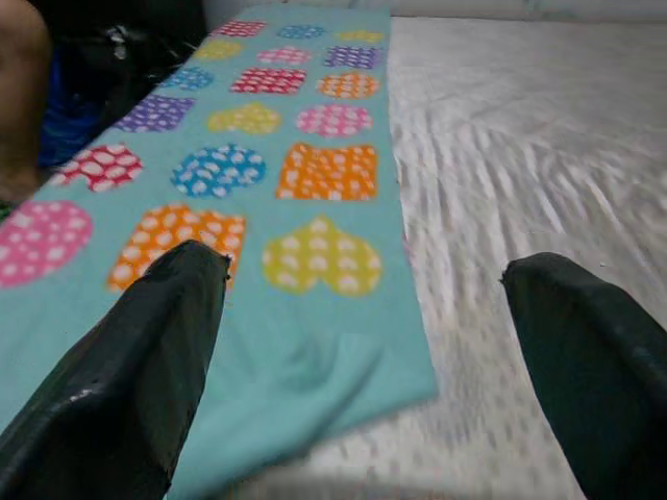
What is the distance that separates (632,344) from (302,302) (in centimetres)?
34.2

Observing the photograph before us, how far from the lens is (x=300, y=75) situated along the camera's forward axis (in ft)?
2.767

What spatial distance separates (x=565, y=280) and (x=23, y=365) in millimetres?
409

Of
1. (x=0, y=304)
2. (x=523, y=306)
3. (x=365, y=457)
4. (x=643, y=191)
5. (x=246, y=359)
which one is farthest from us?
(x=643, y=191)

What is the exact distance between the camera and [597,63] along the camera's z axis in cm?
92.7

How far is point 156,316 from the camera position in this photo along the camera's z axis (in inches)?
2.60

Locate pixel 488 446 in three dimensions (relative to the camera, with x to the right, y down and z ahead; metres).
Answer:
(0.109, 0.142, 0.301)

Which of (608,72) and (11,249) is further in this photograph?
(608,72)

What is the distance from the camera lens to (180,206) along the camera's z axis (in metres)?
0.510

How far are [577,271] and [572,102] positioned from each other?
0.828m

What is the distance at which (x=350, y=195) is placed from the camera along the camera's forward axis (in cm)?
53.0

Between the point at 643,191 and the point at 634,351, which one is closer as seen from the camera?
the point at 634,351

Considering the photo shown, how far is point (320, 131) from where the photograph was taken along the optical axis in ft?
2.172

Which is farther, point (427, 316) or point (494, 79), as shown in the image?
point (494, 79)

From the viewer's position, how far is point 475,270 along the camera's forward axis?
43.6cm

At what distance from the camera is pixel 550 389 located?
8.5cm

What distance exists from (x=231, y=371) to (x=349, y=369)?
9.4 centimetres

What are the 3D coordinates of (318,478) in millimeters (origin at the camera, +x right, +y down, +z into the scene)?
(-11, 153, 279)

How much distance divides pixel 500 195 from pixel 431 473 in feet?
1.202

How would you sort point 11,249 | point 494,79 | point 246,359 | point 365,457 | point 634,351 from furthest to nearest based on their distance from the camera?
point 494,79 > point 11,249 > point 246,359 > point 365,457 > point 634,351

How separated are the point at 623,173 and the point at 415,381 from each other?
0.462m

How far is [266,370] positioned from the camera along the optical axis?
33.5 centimetres

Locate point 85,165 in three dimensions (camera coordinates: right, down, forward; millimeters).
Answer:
(-339, -112, 574)
